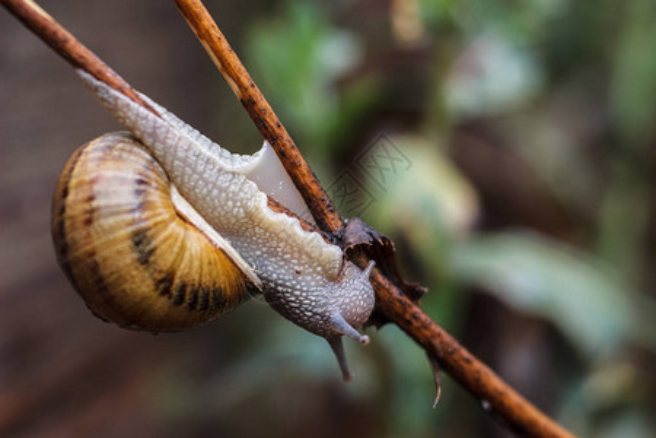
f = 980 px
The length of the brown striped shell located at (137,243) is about 0.025 metres.
